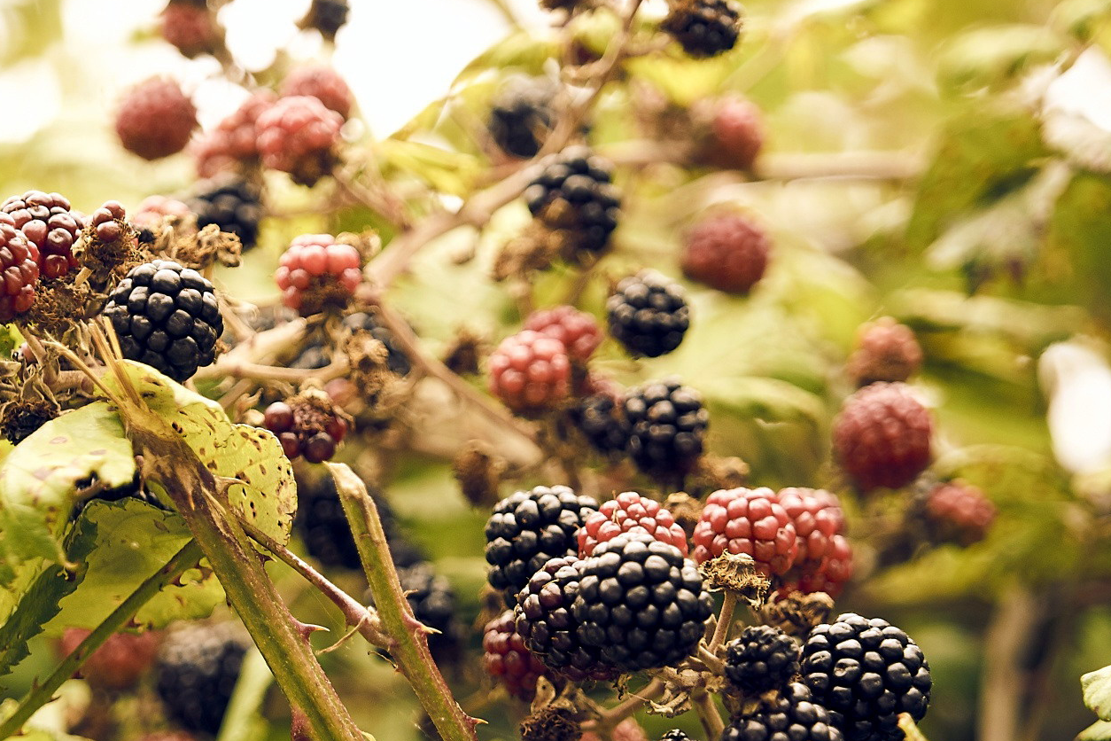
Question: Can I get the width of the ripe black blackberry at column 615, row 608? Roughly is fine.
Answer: About 15 mm.

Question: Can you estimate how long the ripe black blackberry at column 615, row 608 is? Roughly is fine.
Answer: About 22 mm.

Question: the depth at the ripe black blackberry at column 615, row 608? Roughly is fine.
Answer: About 156 mm.

